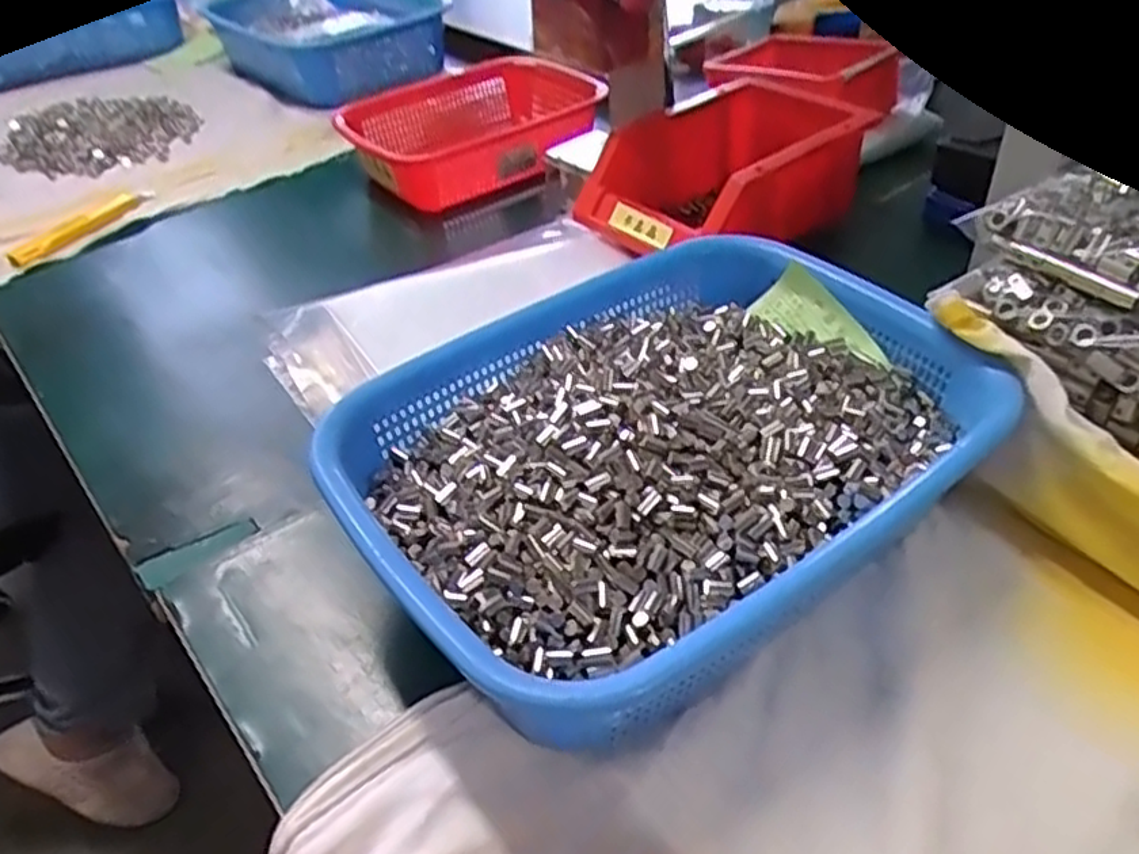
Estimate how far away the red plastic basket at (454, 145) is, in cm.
76.4
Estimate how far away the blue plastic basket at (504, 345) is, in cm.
40.4
